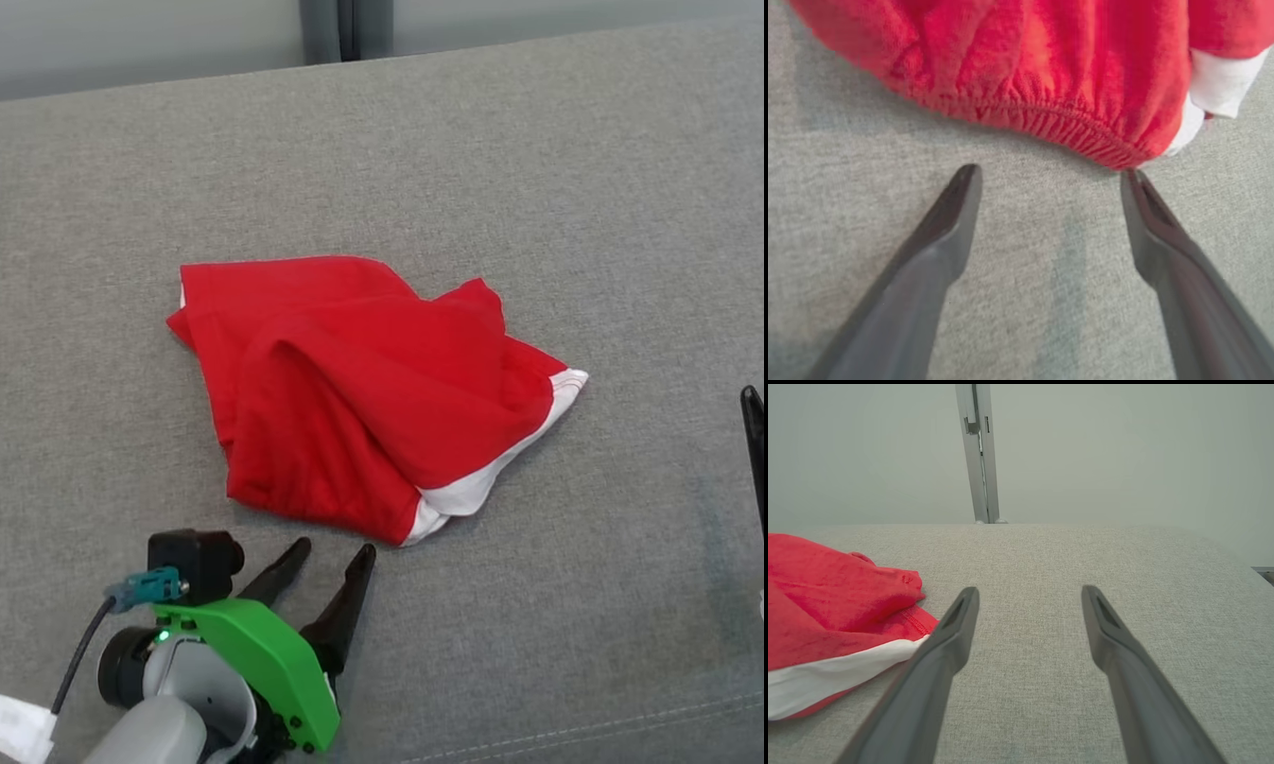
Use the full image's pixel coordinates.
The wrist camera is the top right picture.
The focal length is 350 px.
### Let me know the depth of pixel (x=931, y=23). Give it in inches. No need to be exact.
3 in

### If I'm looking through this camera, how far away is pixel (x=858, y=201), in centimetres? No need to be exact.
10 cm

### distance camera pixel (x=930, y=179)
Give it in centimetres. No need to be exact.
11 cm

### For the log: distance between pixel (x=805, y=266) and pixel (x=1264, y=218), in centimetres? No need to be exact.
21 cm

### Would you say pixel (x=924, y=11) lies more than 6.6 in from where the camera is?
no

